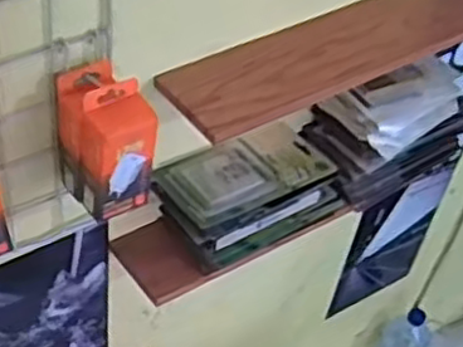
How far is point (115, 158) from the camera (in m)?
0.692
